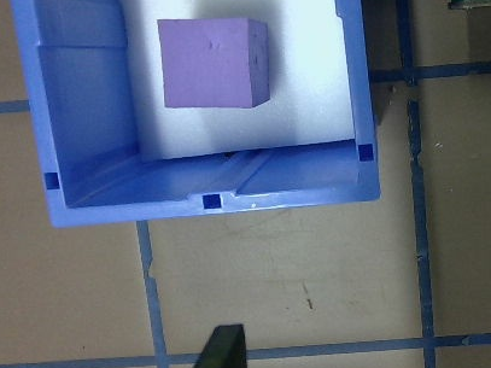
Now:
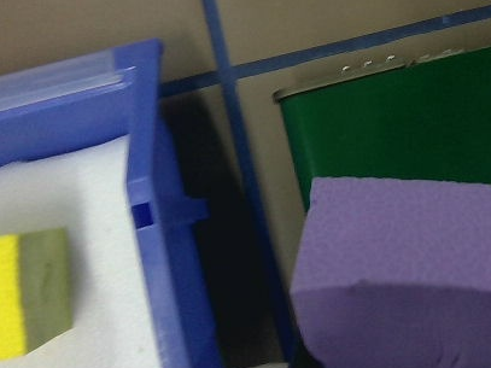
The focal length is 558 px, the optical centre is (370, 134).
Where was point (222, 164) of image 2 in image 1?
out of view
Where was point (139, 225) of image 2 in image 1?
out of view
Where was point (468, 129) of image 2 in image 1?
out of view
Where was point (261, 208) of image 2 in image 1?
out of view
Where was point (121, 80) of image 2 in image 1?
out of view
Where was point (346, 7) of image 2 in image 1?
out of view
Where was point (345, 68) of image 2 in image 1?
out of view
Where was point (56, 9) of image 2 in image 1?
out of view
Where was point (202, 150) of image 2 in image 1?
out of view
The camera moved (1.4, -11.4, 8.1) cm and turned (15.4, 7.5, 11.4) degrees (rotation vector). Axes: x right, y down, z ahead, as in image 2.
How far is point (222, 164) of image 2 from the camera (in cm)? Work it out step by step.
In image 1: out of view, so can't triangulate
Estimated depth: about 38.4 cm
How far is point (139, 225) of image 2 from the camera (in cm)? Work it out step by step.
In image 1: out of view, so can't triangulate
Estimated depth: about 24.4 cm
